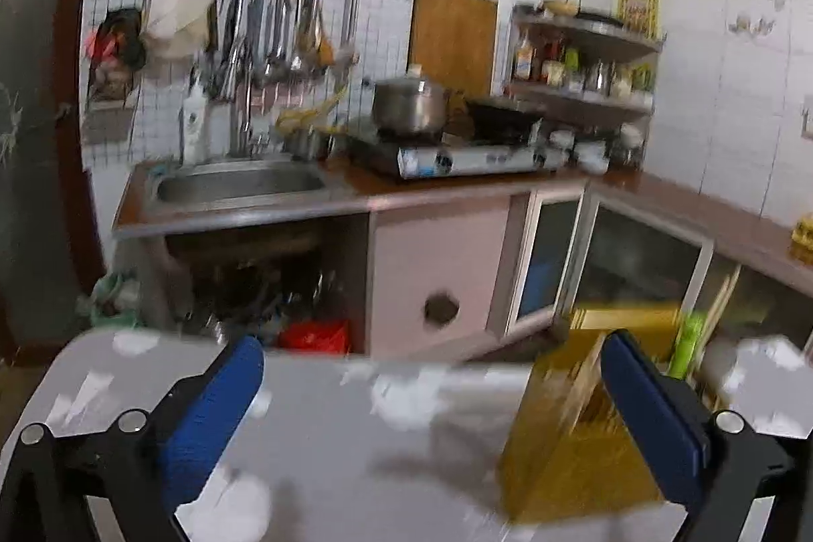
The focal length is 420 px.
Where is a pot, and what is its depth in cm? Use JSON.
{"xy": [409, 106], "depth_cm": 119.9}
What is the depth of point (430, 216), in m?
1.179
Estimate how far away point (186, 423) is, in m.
0.066
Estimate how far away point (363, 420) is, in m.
0.357
